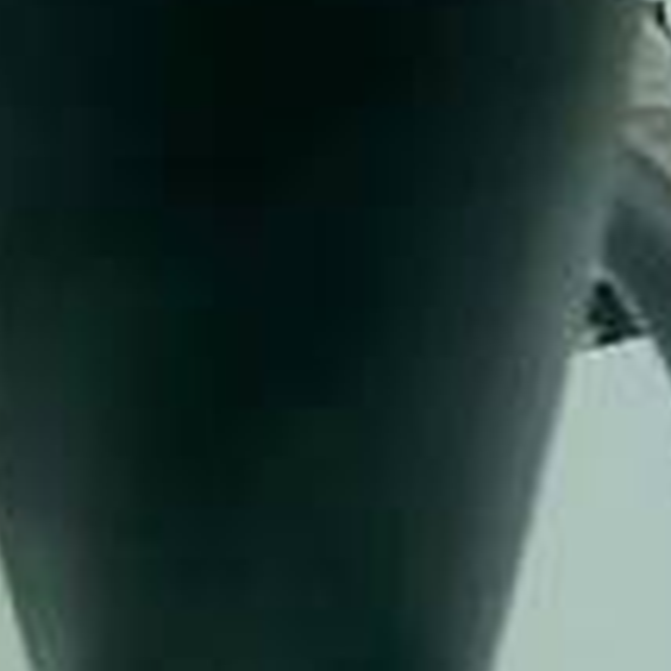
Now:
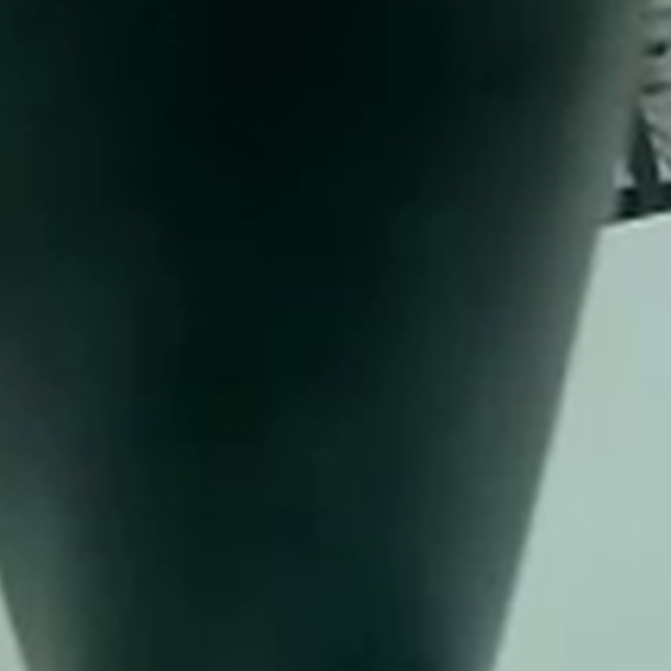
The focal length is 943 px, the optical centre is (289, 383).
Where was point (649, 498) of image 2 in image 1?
[650, 609]
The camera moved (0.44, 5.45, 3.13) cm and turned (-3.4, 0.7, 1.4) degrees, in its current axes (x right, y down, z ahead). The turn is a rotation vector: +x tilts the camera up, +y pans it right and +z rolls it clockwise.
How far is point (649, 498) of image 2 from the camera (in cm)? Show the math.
In image 1: (650, 609)
Lens distortion: too large to triangulate
Depth ~ 92.8 cm
